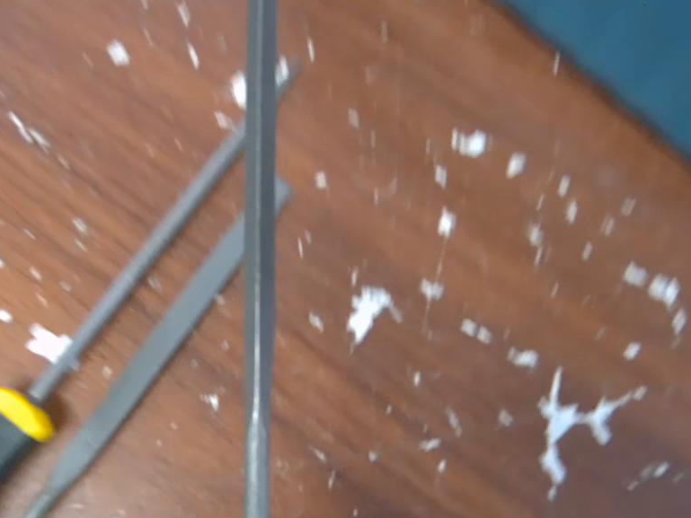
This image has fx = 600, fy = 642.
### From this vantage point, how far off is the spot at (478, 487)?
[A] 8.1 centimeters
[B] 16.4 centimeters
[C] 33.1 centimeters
[B]

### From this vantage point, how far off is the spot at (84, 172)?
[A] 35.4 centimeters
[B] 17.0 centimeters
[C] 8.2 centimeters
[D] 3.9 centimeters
[B]

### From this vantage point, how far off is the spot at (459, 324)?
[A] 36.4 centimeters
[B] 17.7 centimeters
[B]

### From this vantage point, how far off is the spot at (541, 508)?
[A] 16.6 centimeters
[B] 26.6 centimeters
[A]

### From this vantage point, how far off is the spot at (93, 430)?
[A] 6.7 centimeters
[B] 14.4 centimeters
[B]

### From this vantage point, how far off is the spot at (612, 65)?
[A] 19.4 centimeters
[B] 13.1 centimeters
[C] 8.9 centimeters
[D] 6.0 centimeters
[A]

